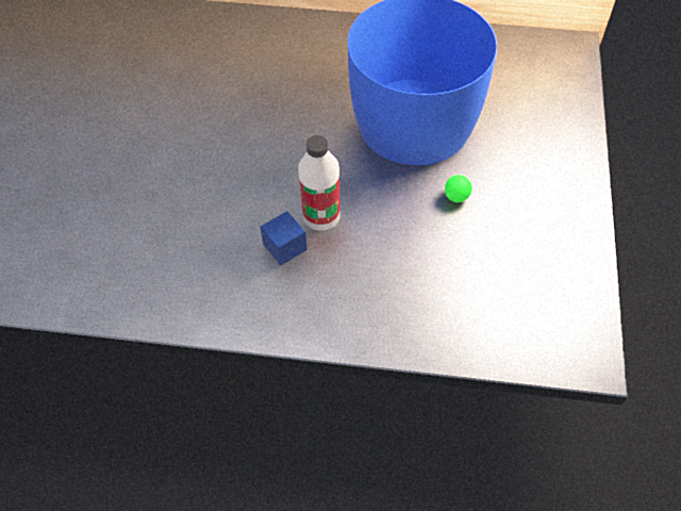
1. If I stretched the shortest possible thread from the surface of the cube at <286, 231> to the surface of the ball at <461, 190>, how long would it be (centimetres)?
23.3 cm
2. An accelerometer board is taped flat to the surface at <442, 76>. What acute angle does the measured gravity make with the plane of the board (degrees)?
13 deg
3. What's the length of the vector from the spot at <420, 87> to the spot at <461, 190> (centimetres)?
25.8 cm
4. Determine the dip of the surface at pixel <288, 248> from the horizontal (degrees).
89 deg
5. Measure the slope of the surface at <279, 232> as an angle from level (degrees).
0 deg
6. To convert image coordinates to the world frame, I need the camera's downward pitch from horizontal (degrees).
56 deg
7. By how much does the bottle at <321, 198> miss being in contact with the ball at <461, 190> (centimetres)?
16.6 cm
